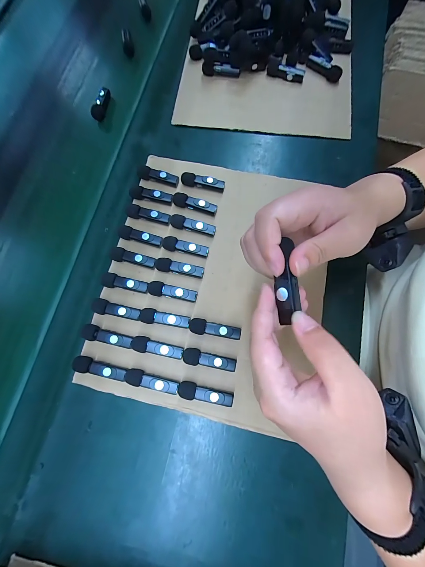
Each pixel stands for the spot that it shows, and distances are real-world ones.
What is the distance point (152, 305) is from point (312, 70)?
0.47 m

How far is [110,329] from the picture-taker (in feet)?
1.00

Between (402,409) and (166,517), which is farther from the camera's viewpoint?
(166,517)

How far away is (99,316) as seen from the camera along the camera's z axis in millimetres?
301

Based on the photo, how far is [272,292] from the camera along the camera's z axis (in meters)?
0.17

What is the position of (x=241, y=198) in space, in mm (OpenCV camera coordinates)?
(44, -129, 354)

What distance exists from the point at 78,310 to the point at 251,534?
324 mm

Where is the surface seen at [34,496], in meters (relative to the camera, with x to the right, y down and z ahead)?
(-0.202, 0.241, 0.263)

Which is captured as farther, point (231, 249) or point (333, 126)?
point (333, 126)

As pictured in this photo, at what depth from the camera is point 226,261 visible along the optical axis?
1.071 ft

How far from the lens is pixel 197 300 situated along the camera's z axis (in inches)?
12.35

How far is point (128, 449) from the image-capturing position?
27.6 cm

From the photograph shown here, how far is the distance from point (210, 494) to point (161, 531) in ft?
0.21

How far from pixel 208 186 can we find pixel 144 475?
38.3 cm

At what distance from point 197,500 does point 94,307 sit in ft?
0.84

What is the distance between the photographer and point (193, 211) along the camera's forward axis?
34.4 cm

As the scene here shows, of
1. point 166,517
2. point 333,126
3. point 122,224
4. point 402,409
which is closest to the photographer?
point 402,409

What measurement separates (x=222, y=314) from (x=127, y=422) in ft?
0.58

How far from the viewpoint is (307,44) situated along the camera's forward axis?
15.34 inches

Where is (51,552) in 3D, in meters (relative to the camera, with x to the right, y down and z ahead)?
(-0.173, 0.289, 0.249)

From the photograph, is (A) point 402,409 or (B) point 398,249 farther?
(B) point 398,249

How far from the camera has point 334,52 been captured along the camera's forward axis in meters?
0.40

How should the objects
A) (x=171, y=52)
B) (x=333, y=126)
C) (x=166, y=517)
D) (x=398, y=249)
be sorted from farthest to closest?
(x=171, y=52) → (x=333, y=126) → (x=166, y=517) → (x=398, y=249)
